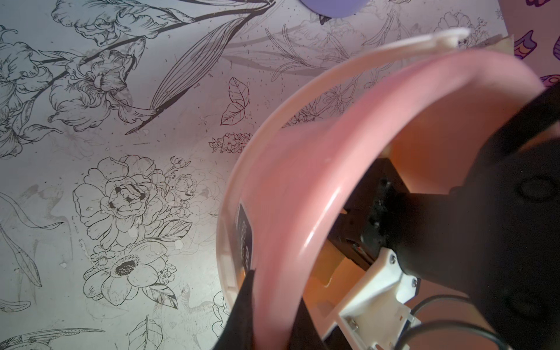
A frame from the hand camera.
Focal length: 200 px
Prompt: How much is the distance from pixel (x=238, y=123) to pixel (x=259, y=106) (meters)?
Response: About 0.039 m.

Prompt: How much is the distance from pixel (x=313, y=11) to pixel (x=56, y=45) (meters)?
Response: About 0.340 m.

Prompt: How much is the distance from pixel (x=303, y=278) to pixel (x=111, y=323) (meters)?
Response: About 0.310 m.

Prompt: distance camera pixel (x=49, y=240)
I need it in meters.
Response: About 0.230 m.

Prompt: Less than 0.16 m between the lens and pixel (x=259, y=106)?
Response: No.

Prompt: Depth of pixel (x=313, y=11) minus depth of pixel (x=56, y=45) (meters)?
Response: About 0.066 m.

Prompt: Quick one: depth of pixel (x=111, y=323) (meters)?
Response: About 0.242 m.

